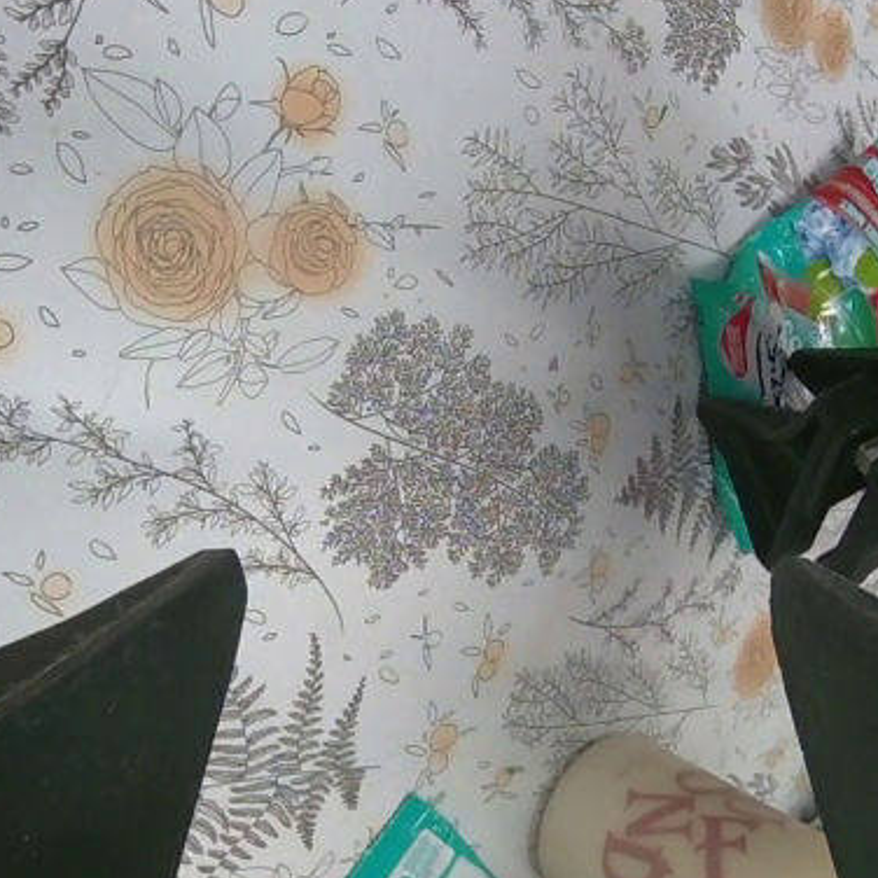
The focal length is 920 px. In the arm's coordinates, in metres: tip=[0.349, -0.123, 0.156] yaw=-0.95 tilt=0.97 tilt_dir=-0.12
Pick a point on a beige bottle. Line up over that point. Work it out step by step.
Beige bottle: at (699, 876)
Going straight down, the gripper lands at: (154, 448)
Error right in the image ~ 0.153 m
Error up in the image ~ -0.168 m
Image right, in the arm's axes = (cos(yaw), sin(yaw)) = (cos(-0.95), sin(-0.95)) = (0.582, -0.813)
Image up, in the arm's axes = (-sin(yaw), cos(yaw)) = (0.813, 0.582)
Move = error right * image right + error up * image up = 0.153 * (0.582, -0.813) + (-0.168) * (0.813, 0.582) = (-0.048, -0.222) m
Goal = tip + move = (0.349, -0.123) + (-0.048, -0.222) = (0.301, -0.345) m
Distance to move = sqrt((-0.048)**2 + (-0.222)**2) = 0.227 m
Already lined up (within 0.02 m)? 0.227 >= 0.02, so no
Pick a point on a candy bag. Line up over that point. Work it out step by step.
Candy bag: at (818, 279)
Going straight down, the gripper lands at: (154, 448)
Error right in the image ~ 0.292 m
Error up in the image ~ 0.041 m
Image right, in the arm's axes = (cos(yaw), sin(yaw)) = (cos(-0.95), sin(-0.95)) = (0.582, -0.813)
Image up, in the arm's axes = (-sin(yaw), cos(yaw)) = (0.813, 0.582)
Move = error right * image right + error up * image up = 0.292 * (0.582, -0.813) + 0.041 * (0.813, 0.582) = (0.203, -0.214) m
Goal = tip + move = (0.349, -0.123) + (0.203, -0.214) = (0.552, -0.337) m
Distance to move = sqrt(0.203**2 + (-0.214)**2) = 0.295 m
Already lined up (within 0.02 m)? 0.295 >= 0.02, so no
